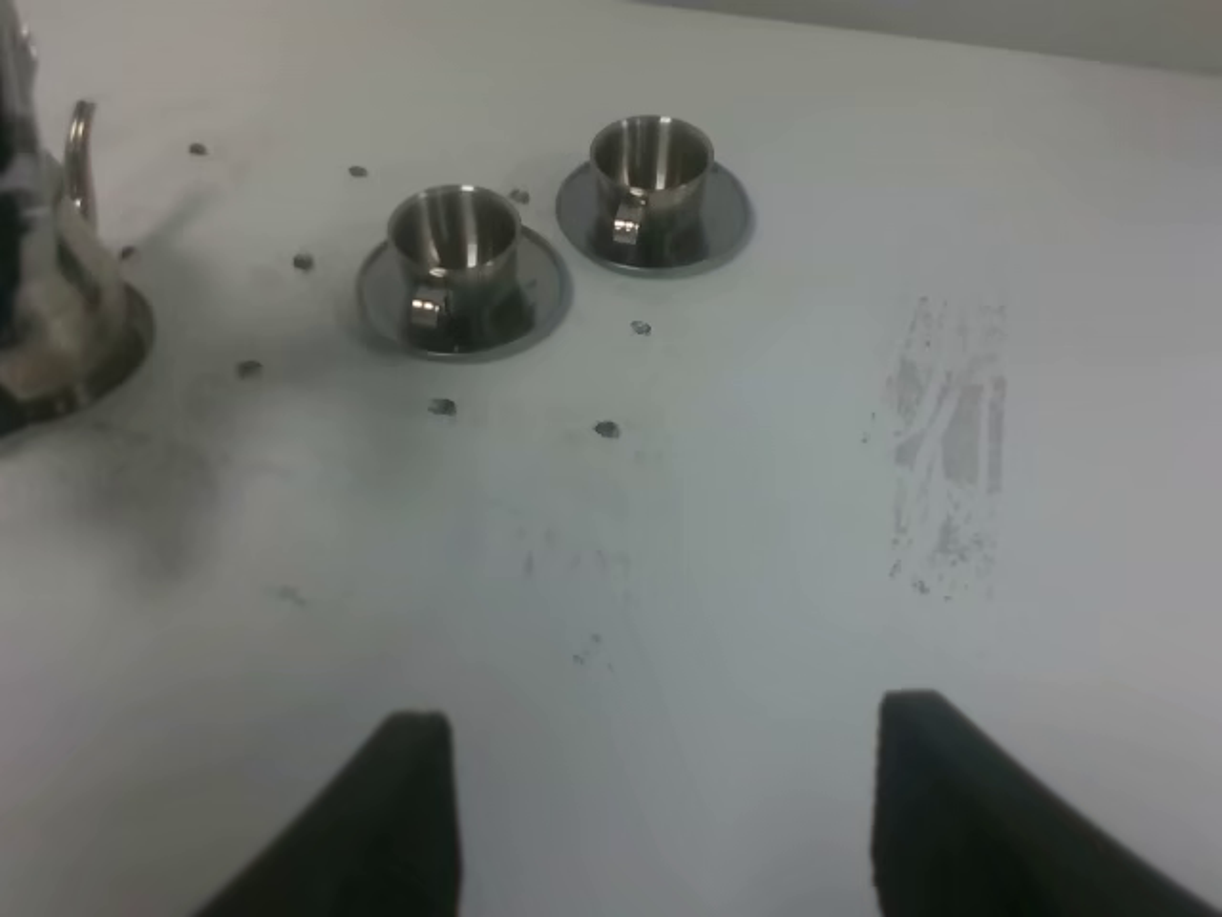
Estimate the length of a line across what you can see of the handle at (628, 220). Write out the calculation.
Physical size ≈ 2.2 cm
Edges: (622, 244), (634, 198)
Size in the image = √((634 - 622)² + (244 - 198)²) = 48 px
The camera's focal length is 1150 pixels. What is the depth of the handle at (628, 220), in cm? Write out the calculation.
Distance from the camera = focal length × physical size / size in the image = 1150 × 2.2 / 48 = 52.7 cm
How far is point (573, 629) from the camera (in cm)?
41.1
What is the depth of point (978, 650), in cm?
40.6
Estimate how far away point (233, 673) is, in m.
0.400
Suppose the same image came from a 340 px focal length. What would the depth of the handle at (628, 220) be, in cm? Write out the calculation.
Distance from the camera = focal length × physical size / size in the image = 340 × 2.2 / 48 = 15.6 cm
